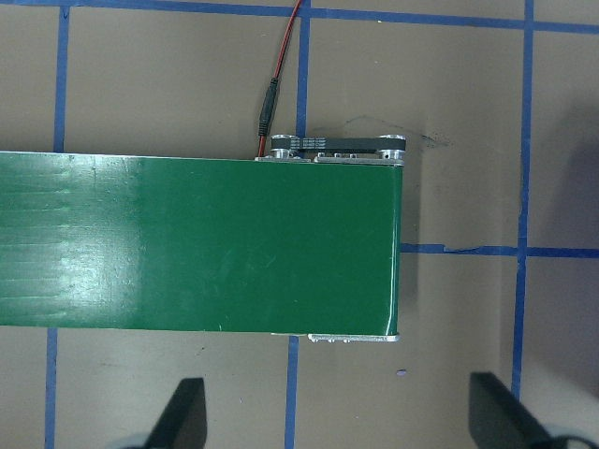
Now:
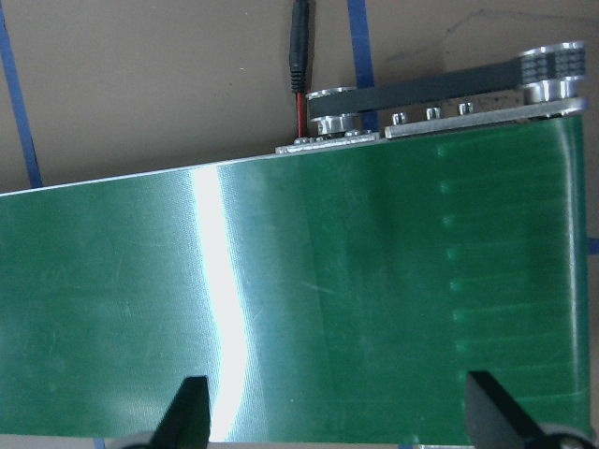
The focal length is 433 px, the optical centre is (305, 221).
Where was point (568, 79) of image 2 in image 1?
[398, 150]
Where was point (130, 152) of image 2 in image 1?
[140, 150]
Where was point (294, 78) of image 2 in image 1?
[261, 127]
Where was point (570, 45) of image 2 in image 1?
[400, 137]
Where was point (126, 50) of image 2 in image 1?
[154, 87]
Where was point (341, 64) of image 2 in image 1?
[288, 125]
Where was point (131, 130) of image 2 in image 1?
[144, 136]
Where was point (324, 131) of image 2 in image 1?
[278, 156]
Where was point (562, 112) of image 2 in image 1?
[394, 164]
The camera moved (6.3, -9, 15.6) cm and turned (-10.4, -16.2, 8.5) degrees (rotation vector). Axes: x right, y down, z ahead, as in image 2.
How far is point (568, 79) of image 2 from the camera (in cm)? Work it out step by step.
Same point in image 1: (398, 150)
Lens distortion: small
Without the rotation = (398, 150) rotated by (10.4, 16.2, -8.5) degrees = (527, 27)
Disparity in y = 27 - 79 = -52 px
Pixels from centre = 27 - 221 = -194 px
Depth = (focal length * move down - pixels from centre * move ahead) / disparity = (433 * (-9) - (-194) * 15.6) / (-52) = (-3897 - (-3026.4)) / (-52) = -870.6 / (-52) = 16.7 cm
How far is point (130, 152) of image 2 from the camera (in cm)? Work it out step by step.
Same point in image 1: (140, 150)
Lens distortion: small
Without the rotation = (140, 150) rotated by (10.4, 16.2, -8.5) degrees = (252, 90)
Disparity in x = 252 - 130 = 122 px
Pixels from centre = 252 - 305 = -53 px
Depth = (focal length * move right - pixels from centre * move ahead) / disparity = (433 * 6.3 - (-53) * 15.6) / 122 = (2727.9 - (-826.8)) / 122 = 3554.7 / 122 = 29.1 cm
